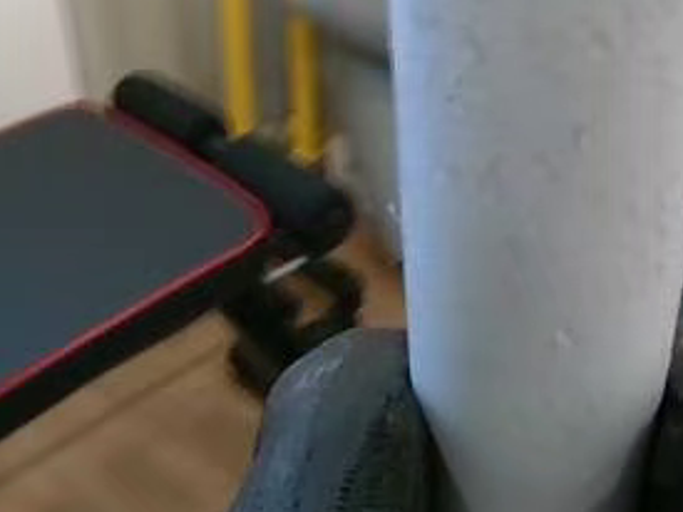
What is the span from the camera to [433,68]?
6.3cm

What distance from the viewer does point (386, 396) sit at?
0.082 m

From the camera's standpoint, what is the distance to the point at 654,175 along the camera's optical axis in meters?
0.064

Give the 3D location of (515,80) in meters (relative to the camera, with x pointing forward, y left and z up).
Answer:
(0.061, -0.011, 0.011)

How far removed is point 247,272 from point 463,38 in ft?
2.270

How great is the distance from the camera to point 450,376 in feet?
0.251

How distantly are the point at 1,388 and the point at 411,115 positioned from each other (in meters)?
0.602

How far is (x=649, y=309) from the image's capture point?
71 millimetres

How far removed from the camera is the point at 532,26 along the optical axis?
0.192 ft

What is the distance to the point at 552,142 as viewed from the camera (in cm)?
6.2

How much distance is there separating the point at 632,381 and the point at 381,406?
2.0 cm

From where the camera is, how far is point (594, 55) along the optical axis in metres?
0.059

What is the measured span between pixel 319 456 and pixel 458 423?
11 millimetres

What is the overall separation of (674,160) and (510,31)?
1.5 centimetres

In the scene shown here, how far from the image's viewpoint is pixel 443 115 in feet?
0.211

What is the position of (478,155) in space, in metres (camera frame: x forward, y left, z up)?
(0.064, -0.009, 0.007)

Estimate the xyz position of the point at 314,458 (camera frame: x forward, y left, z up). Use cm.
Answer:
(7.6, 0.2, -1.5)
